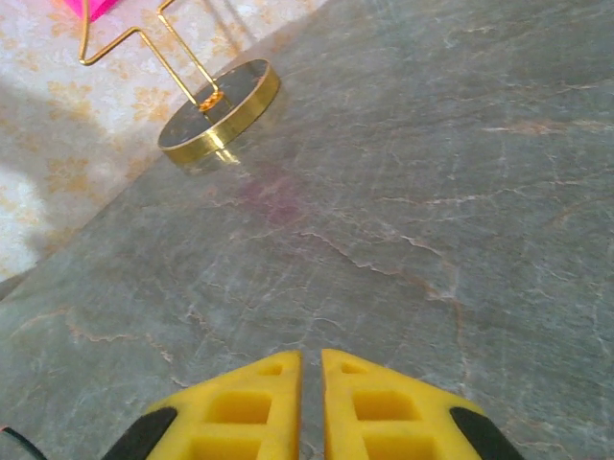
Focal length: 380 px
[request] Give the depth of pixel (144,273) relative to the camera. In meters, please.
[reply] 0.287 m.
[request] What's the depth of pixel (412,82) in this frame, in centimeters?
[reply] 27.1 cm.
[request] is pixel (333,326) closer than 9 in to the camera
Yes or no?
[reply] Yes.
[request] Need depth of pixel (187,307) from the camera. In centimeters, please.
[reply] 23.3 cm.
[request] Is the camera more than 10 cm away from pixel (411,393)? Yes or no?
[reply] No.
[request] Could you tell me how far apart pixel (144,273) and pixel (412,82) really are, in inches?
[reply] 9.7 in.
